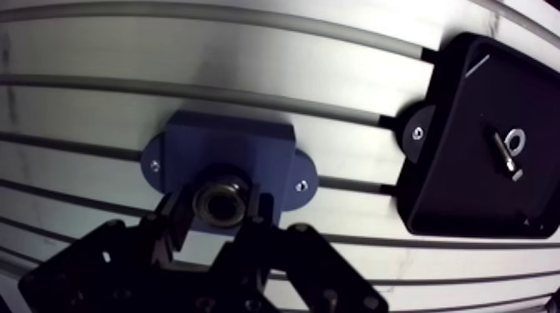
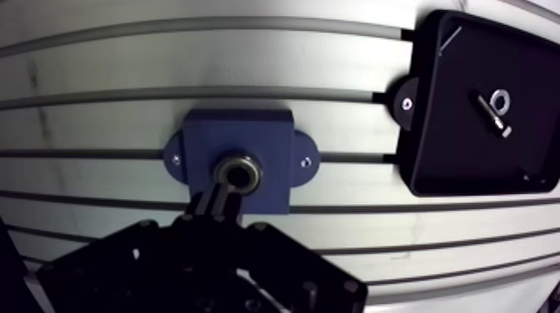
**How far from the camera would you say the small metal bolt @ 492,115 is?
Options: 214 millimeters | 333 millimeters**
214 millimeters

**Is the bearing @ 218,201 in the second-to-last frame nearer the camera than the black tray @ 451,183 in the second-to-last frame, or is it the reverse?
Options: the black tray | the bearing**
the bearing

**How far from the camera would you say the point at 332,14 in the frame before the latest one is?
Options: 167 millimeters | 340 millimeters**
167 millimeters

